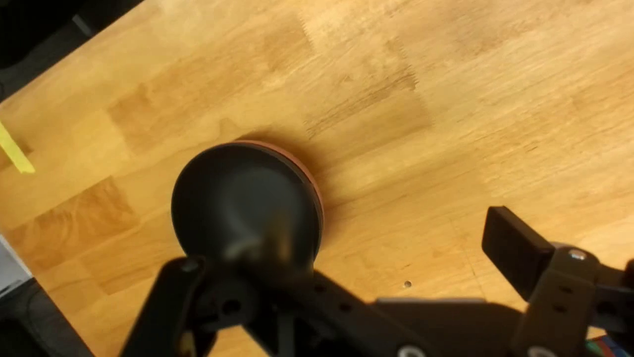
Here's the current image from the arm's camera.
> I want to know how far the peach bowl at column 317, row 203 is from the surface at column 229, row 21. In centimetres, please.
22.7 centimeters.
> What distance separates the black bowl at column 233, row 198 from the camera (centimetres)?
45.6 centimeters.
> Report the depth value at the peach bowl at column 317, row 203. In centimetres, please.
40.0 centimeters.
